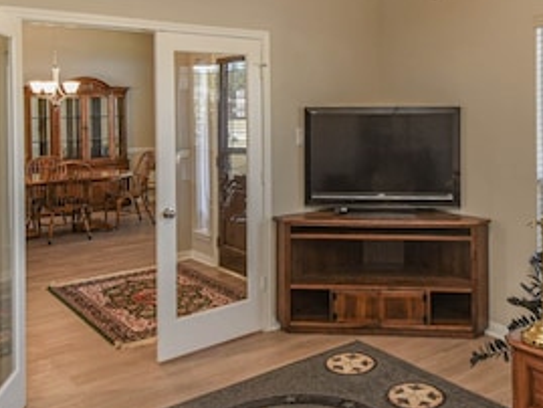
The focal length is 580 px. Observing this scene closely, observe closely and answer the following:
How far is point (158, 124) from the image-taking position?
3.85 metres

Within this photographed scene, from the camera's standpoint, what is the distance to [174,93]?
3.90 m

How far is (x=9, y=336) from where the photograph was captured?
133 inches

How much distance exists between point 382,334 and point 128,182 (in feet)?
18.3

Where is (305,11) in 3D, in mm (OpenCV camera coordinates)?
(275, -1515, 4350)

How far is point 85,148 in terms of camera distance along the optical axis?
890cm

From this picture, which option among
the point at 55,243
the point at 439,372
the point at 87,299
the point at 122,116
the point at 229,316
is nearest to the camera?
the point at 439,372

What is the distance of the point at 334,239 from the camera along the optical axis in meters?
4.40

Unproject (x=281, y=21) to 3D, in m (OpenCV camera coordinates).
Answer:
(0.08, -1.40, 4.26)

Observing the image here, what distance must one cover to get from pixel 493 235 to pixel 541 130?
836 mm

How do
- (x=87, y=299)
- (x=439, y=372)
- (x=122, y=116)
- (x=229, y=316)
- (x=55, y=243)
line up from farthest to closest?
(x=122, y=116) > (x=55, y=243) > (x=87, y=299) > (x=229, y=316) > (x=439, y=372)

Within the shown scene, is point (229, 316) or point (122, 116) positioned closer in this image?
point (229, 316)

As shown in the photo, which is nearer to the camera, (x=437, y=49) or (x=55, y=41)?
(x=437, y=49)

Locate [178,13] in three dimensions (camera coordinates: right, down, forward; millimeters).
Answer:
(-611, -1288, 3821)

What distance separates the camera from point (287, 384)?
11.7ft

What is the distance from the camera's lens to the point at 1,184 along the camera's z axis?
127 inches

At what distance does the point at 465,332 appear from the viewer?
4081 millimetres

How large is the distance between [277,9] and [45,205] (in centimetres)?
485

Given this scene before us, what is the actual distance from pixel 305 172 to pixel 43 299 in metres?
2.69

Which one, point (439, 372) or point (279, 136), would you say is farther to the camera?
point (279, 136)

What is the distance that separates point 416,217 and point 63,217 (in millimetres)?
5645

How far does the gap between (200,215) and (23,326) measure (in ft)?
4.10

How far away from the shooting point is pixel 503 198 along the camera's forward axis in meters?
3.92
